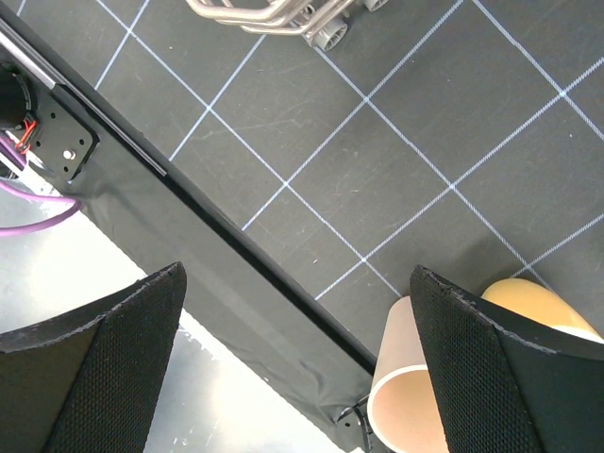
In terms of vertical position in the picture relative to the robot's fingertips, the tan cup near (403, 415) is further down.
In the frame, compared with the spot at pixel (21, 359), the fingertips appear higher.
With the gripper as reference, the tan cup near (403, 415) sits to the right.
